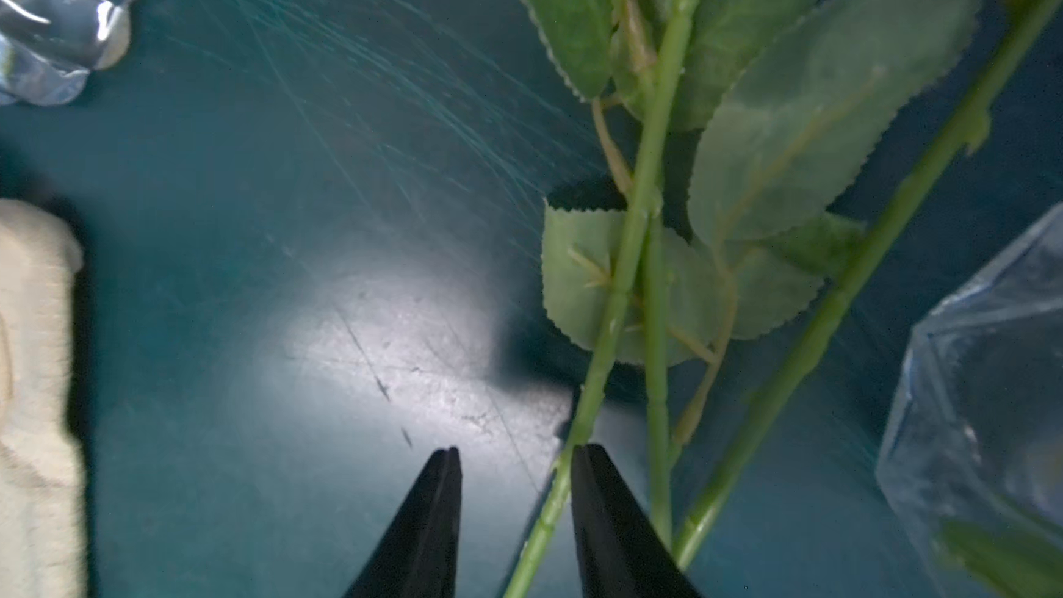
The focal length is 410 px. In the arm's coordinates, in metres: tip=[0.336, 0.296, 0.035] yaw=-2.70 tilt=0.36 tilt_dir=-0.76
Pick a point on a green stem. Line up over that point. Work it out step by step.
Green stem: at (954, 137)
Where the gripper would land: (520, 424)
Gap right in the picture ≈ 0.097 m
Gap up in the picture ≈ 0.075 m
Picture right, in the arm's axes = (cos(yaw), sin(yaw)) = (cos(-2.70), sin(-2.70)) = (-0.904, -0.427)
Picture up, in the arm's axes = (-sin(yaw), cos(yaw)) = (0.427, -0.904)
Move = gap right × picture right + gap up × picture up = 0.097 × (-0.904, -0.427) + 0.075 × (0.427, -0.904) = (-0.056, -0.109) m
Target = tip + move = (0.336, 0.296) + (-0.056, -0.109) = (0.280, 0.187) m
Length of the move = √((-0.056)² + (-0.109)²) = 0.123 m
Lined up before the move (within 0.02 m)? 0.123 ≥ 0.02, so no
